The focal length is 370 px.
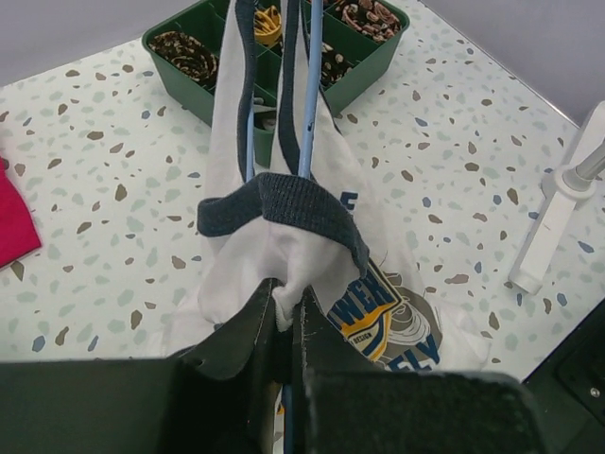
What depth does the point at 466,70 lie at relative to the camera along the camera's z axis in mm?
607

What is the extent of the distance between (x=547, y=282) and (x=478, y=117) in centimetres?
26.4

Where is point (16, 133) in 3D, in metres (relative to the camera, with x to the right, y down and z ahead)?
(-0.388, -0.128, 0.484)

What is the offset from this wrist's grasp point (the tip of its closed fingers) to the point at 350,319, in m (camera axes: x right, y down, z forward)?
(0.048, 0.060, 0.202)

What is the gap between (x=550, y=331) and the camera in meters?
0.420

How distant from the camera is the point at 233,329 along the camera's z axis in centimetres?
9.3

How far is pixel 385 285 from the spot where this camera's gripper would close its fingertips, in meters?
0.229

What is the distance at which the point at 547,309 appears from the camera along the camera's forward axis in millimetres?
432

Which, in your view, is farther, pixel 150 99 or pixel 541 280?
pixel 150 99

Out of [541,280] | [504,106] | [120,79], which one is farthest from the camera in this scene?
[504,106]

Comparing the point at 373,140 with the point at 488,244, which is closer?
the point at 488,244

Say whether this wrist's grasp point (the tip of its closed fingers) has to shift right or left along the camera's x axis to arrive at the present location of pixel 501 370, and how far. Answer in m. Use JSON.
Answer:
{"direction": "right", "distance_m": 0.026}

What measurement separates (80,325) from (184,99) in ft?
1.013

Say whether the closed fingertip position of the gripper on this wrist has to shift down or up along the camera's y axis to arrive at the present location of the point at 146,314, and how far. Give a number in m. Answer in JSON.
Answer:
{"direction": "down", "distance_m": 0.067}

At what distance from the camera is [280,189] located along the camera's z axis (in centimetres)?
12.3

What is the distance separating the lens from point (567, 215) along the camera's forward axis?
47.1cm

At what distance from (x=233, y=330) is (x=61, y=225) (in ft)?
1.435

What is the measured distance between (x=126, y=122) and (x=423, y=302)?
45.1cm

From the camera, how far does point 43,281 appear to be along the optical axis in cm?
40.2

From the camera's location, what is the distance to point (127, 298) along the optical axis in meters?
0.401

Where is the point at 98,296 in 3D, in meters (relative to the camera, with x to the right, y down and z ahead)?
(-0.229, 0.073, 0.399)

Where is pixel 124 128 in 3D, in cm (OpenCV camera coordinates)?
(-25.3, -14.0, 50.2)

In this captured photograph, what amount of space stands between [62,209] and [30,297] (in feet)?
0.357

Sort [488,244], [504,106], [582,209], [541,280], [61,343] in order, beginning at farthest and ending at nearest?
1. [504,106]
2. [582,209]
3. [488,244]
4. [541,280]
5. [61,343]

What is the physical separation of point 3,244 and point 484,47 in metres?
0.802

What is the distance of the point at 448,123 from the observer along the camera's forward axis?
552 millimetres

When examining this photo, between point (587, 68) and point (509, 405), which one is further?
point (587, 68)
